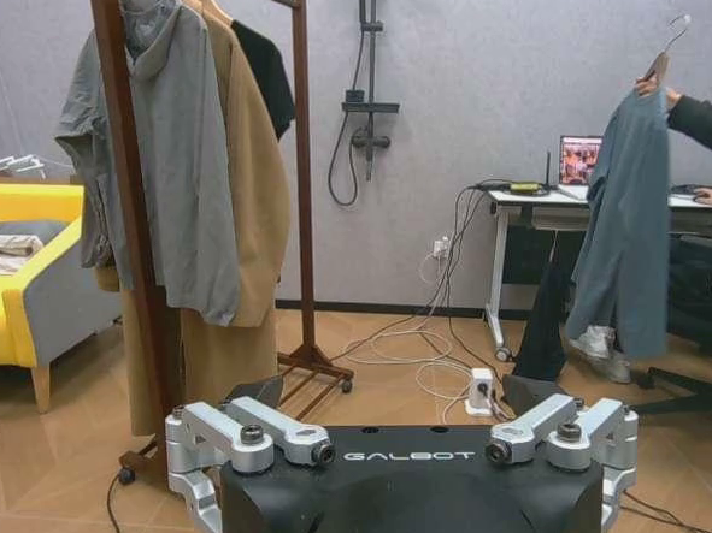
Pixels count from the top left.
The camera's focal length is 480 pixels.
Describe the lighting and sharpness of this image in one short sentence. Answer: The room is evenly lit indoors, and the image is a little soft but clear enough to make things out.
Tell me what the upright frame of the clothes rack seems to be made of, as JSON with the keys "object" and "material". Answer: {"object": "clothes rack frame", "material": "wood"}
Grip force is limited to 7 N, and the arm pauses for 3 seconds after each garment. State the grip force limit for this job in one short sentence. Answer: The grip force limit is 7 N.
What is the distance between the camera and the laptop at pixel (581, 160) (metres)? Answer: 2.15 m
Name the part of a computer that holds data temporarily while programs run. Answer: RAM (main memory)
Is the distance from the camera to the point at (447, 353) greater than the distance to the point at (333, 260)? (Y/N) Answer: N
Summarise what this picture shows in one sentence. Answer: A robot gripper marked GALBOT faces a room with clothes on a rack, a yellow and grey armchair, a desk with a laptop, and a person holding up a blue-grey garment on a hanger.
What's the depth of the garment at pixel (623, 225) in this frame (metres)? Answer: 1.21 m
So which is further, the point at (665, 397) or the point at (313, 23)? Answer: the point at (313, 23)
